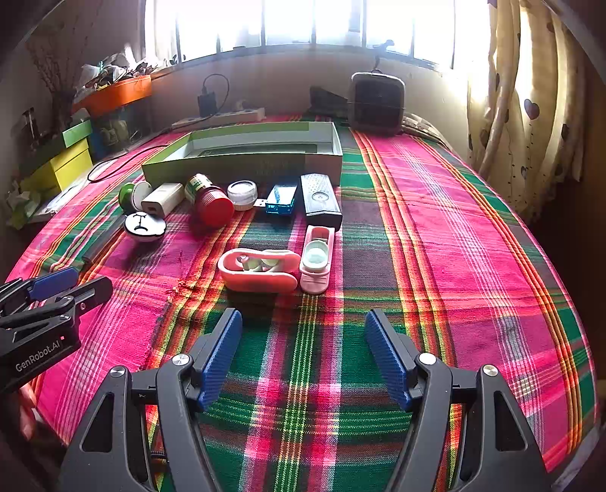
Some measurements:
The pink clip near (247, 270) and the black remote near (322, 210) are 7.0 cm apart.
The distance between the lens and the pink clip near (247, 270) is 13.7 cm.
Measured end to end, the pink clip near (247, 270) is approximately 4.2 cm.
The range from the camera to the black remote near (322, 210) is 16.7 cm.
